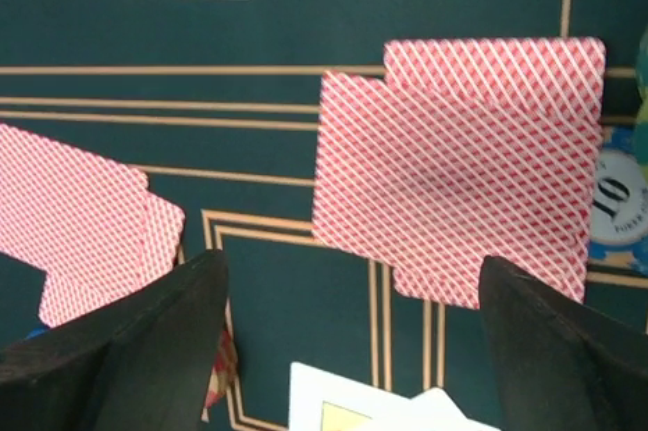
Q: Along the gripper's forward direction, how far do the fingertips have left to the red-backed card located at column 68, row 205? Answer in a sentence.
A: Only counting the approach direction, the red-backed card located at column 68, row 205 is forward of the fingertip plane by 71 mm.
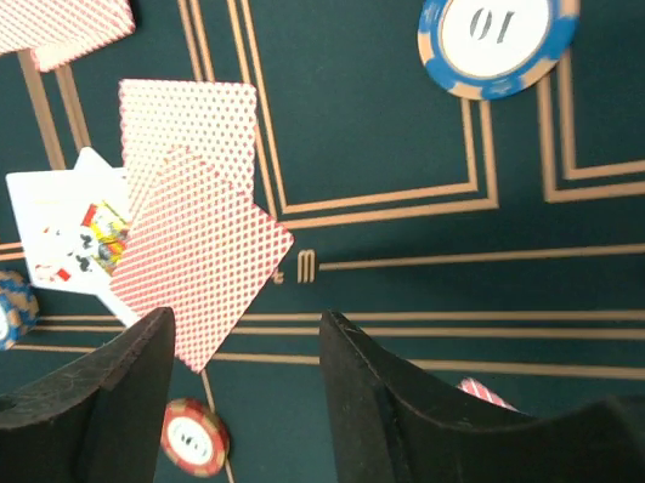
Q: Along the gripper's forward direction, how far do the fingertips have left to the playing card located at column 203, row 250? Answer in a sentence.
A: Only counting the approach direction, the playing card located at column 203, row 250 is forward of the fingertip plane by 53 mm.
